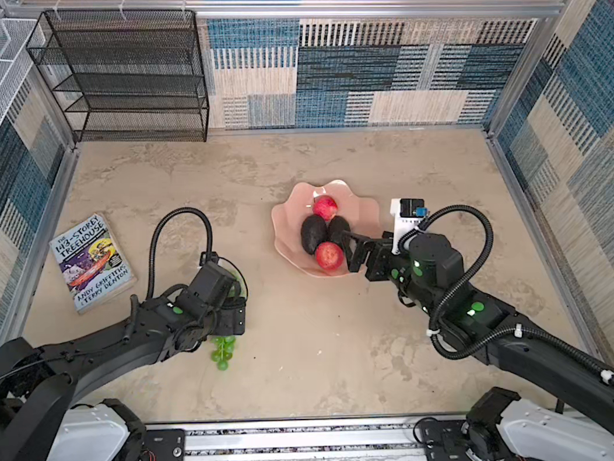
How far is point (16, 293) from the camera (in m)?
0.996
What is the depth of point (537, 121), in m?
1.084
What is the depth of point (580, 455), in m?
0.531
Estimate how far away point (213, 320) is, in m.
0.754
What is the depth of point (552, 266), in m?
1.021
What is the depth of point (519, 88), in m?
1.141
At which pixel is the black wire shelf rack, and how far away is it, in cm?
(118, 76), 112.9 cm
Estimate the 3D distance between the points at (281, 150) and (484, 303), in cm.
69.0
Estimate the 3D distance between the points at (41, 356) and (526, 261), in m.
0.959
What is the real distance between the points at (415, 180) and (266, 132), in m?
0.427
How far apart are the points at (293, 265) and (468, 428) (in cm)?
40.2
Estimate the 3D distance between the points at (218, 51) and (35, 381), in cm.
81.2
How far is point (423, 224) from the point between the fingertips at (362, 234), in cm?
14.6
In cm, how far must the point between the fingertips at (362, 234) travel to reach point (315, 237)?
15.5
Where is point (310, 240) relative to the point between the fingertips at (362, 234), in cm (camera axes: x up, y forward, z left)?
-3.3, 14.1, 8.3
